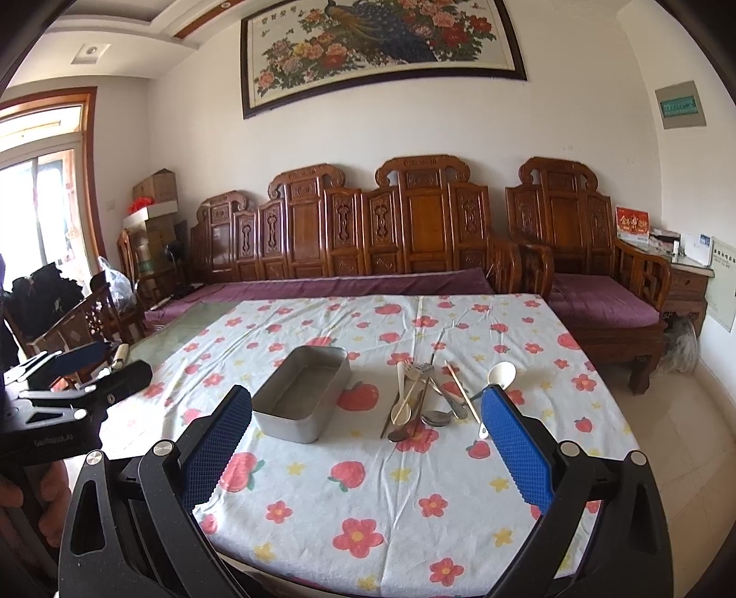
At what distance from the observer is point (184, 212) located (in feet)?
6.192

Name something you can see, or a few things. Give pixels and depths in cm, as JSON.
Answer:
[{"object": "white ladle-shaped spoon", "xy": [500, 375], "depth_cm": 48.1}, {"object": "grey metal tray", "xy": [295, 426], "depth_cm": 38.2}, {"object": "table", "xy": [368, 506], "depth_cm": 29.1}, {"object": "carved wooden sofa", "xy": [368, 239], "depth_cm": 153.8}]

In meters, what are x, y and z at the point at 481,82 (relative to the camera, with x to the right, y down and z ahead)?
(0.643, -1.278, 1.102)

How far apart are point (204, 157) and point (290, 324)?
5.824ft

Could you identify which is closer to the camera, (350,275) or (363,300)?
(363,300)

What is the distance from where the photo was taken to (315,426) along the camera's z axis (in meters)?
0.398

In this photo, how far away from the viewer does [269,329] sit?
79.6cm

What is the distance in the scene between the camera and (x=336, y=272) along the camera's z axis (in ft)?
5.315

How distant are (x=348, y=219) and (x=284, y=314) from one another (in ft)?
2.823

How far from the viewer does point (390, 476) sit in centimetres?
33.3

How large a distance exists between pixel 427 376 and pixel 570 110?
68.46 inches

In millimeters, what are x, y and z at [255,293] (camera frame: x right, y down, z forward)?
(-618, -93, 1496)

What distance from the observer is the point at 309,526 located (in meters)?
0.266

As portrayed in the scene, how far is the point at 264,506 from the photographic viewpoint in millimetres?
293

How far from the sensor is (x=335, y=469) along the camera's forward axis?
35.2cm

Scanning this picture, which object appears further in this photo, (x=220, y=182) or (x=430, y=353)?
(x=220, y=182)

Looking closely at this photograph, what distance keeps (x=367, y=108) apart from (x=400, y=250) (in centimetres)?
87.3

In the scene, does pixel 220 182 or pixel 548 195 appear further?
pixel 220 182
